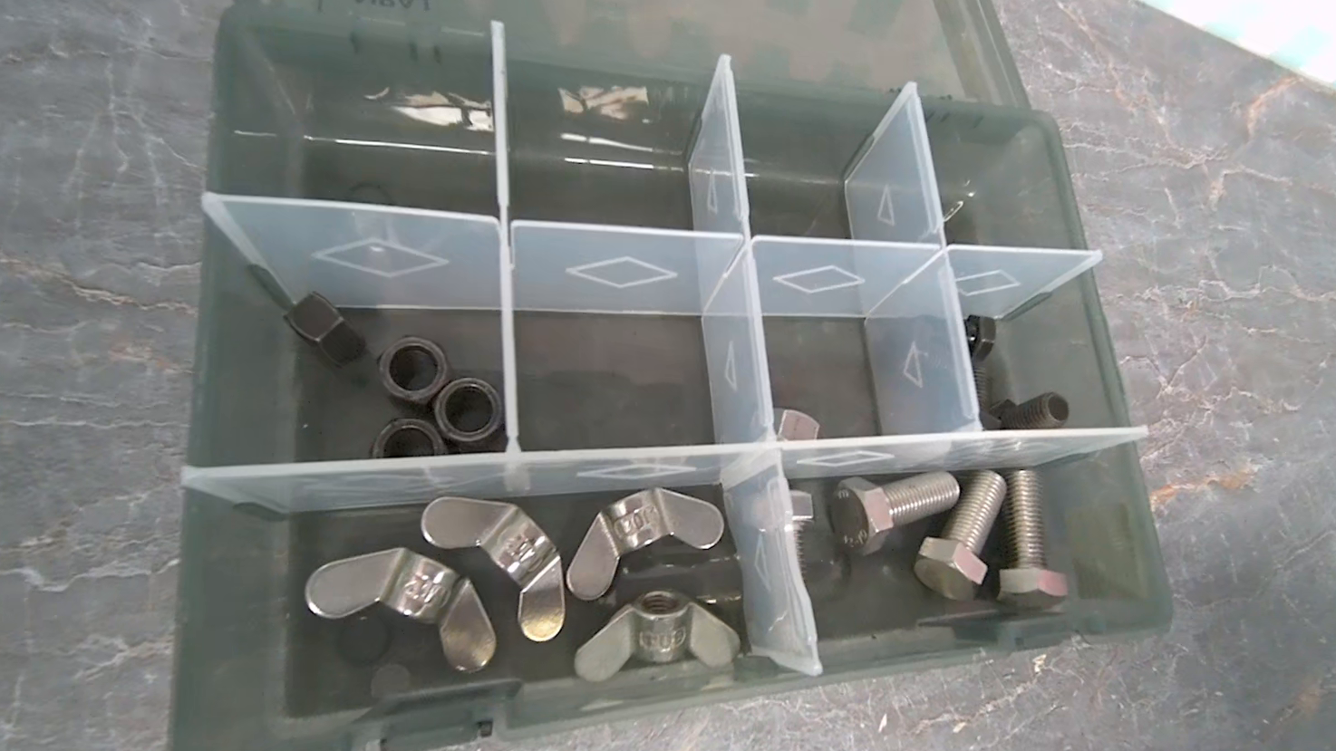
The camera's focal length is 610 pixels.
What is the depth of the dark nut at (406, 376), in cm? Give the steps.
Physical size ≈ 2.2 cm
Endpoints: (389, 394), (438, 345)
Size in pixels = √((438 − 389)² + (394 − 345)²) = 69 px
Distance from the camera = focal length × physical size ÷ size in pixels = 610 × 2.2 ÷ 69 = 19.4 cm
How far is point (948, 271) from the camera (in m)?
0.208
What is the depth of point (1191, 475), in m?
0.298
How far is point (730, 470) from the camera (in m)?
0.194
